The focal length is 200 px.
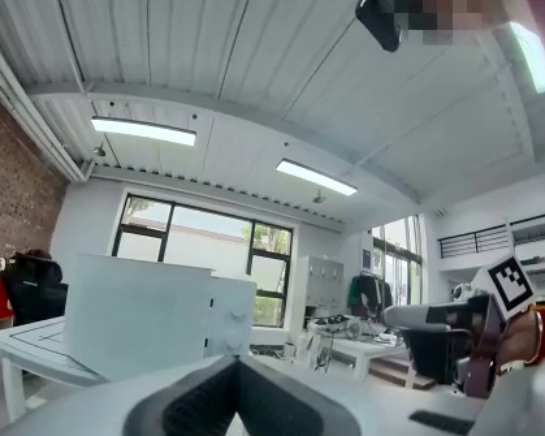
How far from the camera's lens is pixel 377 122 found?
2118mm

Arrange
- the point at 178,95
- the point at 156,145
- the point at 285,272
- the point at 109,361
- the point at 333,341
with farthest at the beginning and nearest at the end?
1. the point at 285,272
2. the point at 156,145
3. the point at 178,95
4. the point at 333,341
5. the point at 109,361

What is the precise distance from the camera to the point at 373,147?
2.465m

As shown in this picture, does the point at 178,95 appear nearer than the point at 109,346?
No

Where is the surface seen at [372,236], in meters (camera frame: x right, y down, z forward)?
(2.907, 0.437, 5.578)

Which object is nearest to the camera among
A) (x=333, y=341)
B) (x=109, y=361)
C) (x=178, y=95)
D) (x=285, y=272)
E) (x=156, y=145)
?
(x=109, y=361)

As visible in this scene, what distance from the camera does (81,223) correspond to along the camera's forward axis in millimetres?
2400

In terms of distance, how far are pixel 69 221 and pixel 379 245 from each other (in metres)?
7.460

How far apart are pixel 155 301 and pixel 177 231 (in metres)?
3.447

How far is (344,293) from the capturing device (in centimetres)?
435.9

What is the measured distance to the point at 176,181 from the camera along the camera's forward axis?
3.298m

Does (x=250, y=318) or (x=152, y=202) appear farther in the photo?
(x=152, y=202)

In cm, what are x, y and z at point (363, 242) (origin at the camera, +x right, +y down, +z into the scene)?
(243.9, 58.5, 515.5)

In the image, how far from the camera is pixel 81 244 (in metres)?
2.301

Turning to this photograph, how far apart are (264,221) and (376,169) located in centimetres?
230.2

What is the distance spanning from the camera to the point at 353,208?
410.7 centimetres

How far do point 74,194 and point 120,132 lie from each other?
2000 millimetres

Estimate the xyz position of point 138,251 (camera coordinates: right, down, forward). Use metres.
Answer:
(-2.328, 0.510, 2.899)

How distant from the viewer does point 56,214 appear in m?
2.169

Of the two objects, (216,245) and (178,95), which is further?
(216,245)

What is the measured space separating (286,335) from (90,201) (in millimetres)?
4359

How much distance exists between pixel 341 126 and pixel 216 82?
4.570 ft

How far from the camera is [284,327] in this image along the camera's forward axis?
352.2 cm
